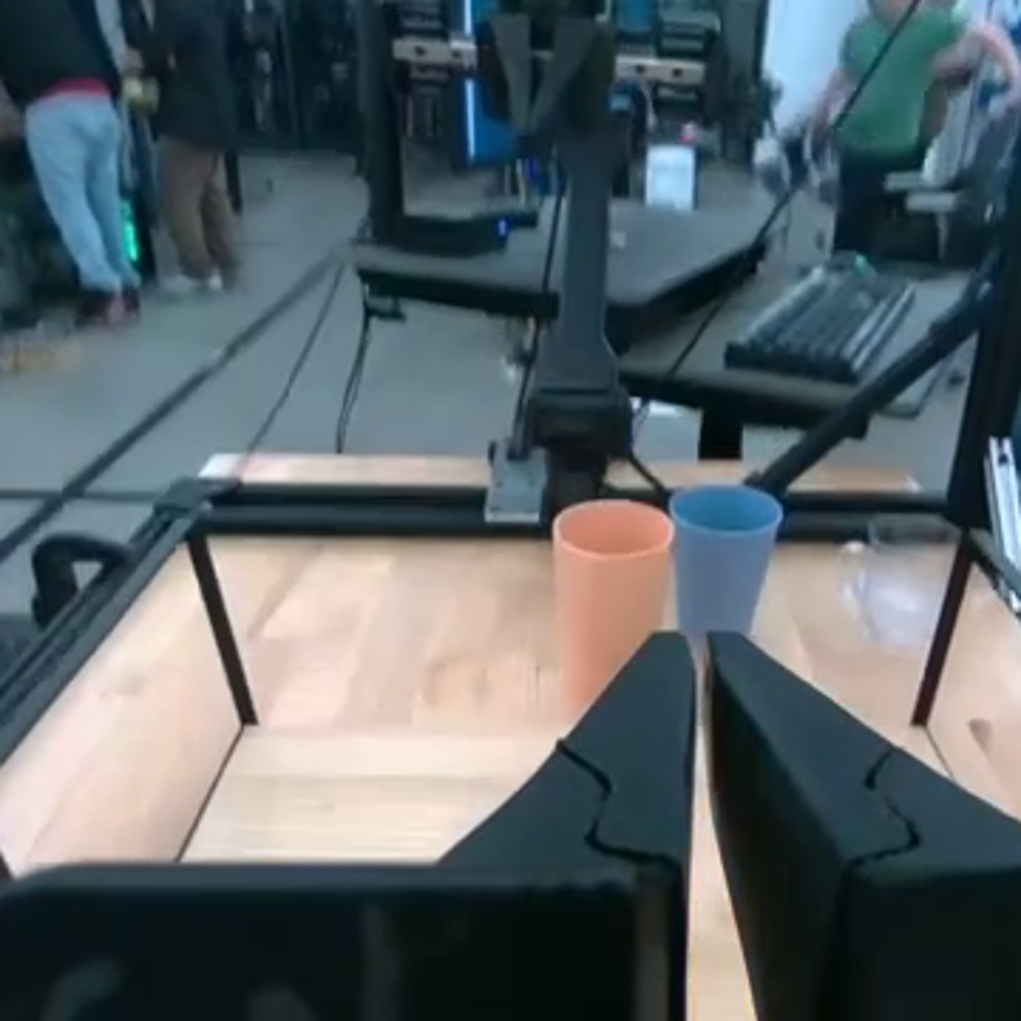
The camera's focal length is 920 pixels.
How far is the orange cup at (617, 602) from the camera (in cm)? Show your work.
Real span ≈ 6.9 cm
Edge pixels: (557, 602), (665, 602)
Apparent span = 665 - 557 = 108 px
Distance = focal length * real span / apparent span = 920 * 6.9 / 108 = 58.8 cm
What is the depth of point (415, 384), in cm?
361.0
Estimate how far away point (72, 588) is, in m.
0.733
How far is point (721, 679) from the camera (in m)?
0.092
